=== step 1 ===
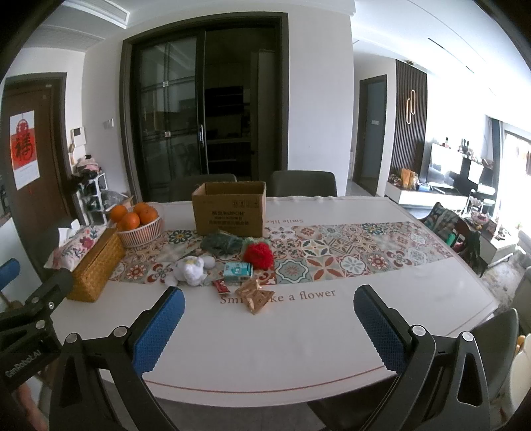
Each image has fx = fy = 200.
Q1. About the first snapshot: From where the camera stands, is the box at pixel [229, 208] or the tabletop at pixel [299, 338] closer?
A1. the tabletop

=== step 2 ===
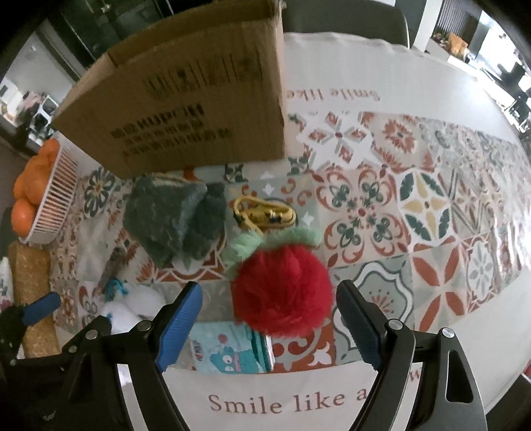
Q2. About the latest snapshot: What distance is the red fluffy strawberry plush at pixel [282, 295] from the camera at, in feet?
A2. ~0.4 feet

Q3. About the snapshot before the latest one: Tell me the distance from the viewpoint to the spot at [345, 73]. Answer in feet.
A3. ~4.4 feet

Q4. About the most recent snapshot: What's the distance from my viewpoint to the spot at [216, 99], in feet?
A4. ~0.4 feet

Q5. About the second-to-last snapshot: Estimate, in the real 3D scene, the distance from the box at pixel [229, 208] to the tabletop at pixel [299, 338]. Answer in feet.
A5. ~1.4 feet

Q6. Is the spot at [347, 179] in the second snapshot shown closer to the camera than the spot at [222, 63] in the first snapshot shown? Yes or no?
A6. yes

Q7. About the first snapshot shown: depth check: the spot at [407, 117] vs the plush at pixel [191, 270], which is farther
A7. the spot at [407, 117]

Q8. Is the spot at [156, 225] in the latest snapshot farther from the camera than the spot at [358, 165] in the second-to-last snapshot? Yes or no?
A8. no

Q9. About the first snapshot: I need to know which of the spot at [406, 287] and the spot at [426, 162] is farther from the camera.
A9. the spot at [426, 162]

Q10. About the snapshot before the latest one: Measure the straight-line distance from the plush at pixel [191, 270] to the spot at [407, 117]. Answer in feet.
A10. ~10.7 feet

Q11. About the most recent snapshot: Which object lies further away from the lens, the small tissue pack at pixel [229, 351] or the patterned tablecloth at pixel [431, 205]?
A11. the patterned tablecloth

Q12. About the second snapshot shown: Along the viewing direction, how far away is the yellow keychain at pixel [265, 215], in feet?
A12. ~0.6 feet

